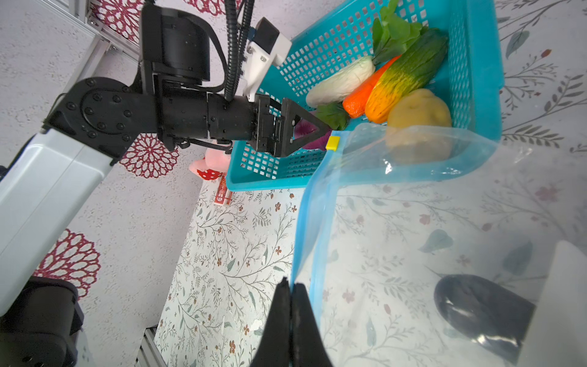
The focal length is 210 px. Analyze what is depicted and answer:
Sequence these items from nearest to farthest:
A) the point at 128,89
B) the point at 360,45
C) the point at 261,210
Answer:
the point at 128,89, the point at 360,45, the point at 261,210

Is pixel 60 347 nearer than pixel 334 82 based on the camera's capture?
Yes

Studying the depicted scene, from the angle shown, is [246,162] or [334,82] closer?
[334,82]

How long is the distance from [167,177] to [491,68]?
788 millimetres

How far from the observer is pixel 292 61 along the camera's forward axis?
1.283 ft

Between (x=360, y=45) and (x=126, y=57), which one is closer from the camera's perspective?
(x=360, y=45)

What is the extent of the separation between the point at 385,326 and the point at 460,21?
1.016 feet

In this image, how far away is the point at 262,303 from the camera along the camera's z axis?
358mm

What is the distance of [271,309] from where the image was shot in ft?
0.25

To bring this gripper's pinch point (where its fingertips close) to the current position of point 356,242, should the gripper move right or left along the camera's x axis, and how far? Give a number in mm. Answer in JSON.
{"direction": "right", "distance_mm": 89}

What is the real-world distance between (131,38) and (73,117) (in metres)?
0.60

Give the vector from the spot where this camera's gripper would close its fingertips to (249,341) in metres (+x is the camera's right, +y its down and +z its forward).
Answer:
(-0.072, 0.211, 0.257)

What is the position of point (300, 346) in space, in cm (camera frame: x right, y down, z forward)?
(0.2, 4.7, 6.1)

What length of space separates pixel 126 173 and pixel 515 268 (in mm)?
819

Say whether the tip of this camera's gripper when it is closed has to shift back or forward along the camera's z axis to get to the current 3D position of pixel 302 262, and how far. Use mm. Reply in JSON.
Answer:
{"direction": "forward", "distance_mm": 29}

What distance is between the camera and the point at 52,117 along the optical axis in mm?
172

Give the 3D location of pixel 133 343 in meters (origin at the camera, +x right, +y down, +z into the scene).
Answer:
(-0.470, 0.460, 0.608)

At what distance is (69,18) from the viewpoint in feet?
1.73

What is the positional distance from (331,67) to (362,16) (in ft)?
0.30

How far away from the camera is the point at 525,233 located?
0.18 metres

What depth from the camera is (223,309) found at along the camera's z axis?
1.382ft

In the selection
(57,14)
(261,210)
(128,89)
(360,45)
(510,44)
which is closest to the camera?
(128,89)

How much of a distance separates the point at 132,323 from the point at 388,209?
2.558ft

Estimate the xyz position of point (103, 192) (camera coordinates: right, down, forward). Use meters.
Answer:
(-0.526, 0.037, 0.571)

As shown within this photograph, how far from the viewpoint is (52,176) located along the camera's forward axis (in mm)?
181

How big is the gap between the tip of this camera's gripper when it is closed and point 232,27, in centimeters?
19.6

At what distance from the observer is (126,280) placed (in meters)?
0.60
